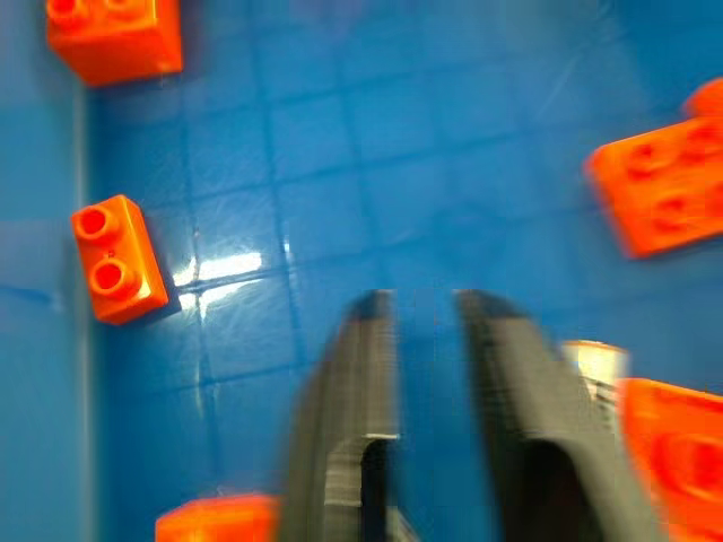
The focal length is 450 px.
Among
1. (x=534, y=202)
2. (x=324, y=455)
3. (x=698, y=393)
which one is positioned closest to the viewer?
(x=324, y=455)

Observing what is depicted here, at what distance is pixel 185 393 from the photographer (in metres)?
0.124

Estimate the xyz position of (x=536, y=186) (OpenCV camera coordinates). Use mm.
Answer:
(55, -26, 136)

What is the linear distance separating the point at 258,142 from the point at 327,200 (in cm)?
3.1

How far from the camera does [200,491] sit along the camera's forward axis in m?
0.116

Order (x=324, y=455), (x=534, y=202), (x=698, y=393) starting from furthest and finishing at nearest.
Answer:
(x=534, y=202) > (x=698, y=393) > (x=324, y=455)

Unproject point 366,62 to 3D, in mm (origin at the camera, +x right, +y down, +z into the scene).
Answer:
(4, -71, 152)

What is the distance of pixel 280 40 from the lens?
0.155 m

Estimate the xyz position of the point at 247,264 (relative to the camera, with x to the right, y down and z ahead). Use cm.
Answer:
(-3.2, -0.2, 13.4)

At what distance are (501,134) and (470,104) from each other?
1.5 cm

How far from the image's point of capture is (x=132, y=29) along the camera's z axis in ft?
0.441

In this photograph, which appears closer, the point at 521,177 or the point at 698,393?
the point at 698,393

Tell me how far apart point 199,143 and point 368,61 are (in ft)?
0.209

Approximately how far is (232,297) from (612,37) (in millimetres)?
153

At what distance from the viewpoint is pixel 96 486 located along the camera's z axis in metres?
0.117

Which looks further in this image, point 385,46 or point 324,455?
point 385,46

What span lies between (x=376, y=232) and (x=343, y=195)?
0.052ft

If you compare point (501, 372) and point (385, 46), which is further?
point (385, 46)

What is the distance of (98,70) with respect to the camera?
14.6 cm

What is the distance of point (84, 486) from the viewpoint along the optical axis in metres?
0.116

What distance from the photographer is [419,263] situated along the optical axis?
5.18 inches

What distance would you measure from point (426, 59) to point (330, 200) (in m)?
0.061

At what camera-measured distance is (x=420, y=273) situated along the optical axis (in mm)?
131
